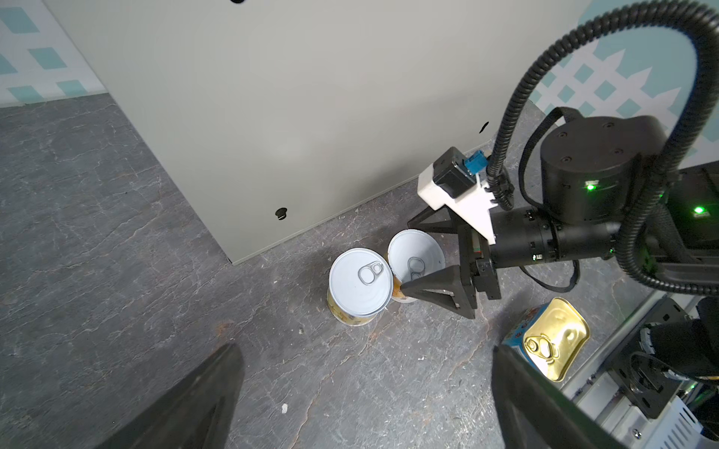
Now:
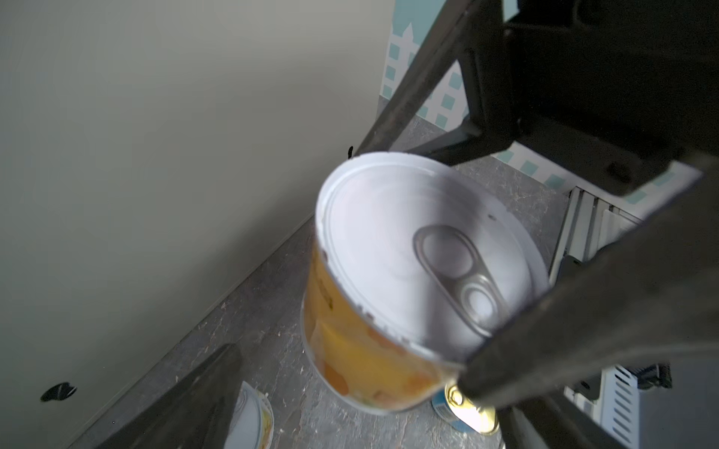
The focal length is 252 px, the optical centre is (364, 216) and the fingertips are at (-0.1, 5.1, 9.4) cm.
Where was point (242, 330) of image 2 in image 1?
[367, 233]
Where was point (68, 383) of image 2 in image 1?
[285, 209]
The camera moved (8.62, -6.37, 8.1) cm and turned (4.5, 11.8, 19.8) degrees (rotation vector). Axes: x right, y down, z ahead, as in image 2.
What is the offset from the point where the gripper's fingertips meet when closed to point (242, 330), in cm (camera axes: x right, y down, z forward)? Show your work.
In image 1: (367, 233)
Lens distortion: small
With the camera's turn undone = (367, 233) rotated by (-4.5, -11.8, -19.8) degrees = (325, 260)
Shift in x = 325 − 242 = 83 px
Pixels from centre = 325 − 364 = -39 px
Depth = (focal length × move right − pixels from centre × move ahead) / shift = (252 × 8.62 − (-39) × 8.1) / 83 = (2172.24 − (-315.9)) / 83 = 2488.14 / 83 = 30.0 cm
Right of the camera ≈ -14.5 cm
Down from the camera ≈ 12.8 cm
Offset = (right, down, depth) − fingertips = (-14.5, 12.8, 30.0) − (-0.1, 5.1, 9.4) = (-14.4, 7.7, 20.6) cm
Is that point where the fingertips would close? no
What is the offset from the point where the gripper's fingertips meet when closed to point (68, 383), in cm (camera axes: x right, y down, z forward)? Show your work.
In image 1: (285, 209)
Lens distortion: small
With the camera's turn undone = (285, 209) rotated by (-4.5, -11.8, -19.8) degrees = (230, 268)
Shift in x = 230 − 68 = 162 px
Pixels from centre = 230 − 364 = -134 px
Depth = (focal length × move right − pixels from centre × move ahead) / shift = (252 × 8.62 − (-134) × 8.1) / 162 = (2172.24 − (-1085.4)) / 162 = 3257.64 / 162 = 20.1 cm
Right of the camera ≈ -23.7 cm
Down from the camera ≈ 12.5 cm
Offset = (right, down, depth) − fingertips = (-23.7, 12.5, 20.1) − (-0.1, 5.1, 9.4) = (-23.6, 7.4, 10.7) cm
Is that point where the fingertips would close? no
